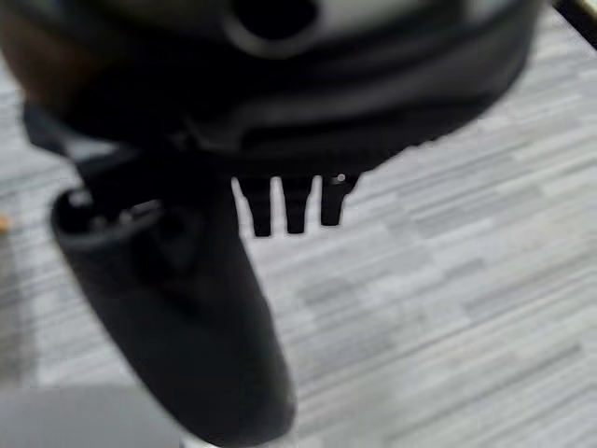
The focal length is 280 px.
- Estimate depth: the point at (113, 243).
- 51 mm
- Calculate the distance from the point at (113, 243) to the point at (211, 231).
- 18 mm
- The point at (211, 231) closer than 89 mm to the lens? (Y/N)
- Y
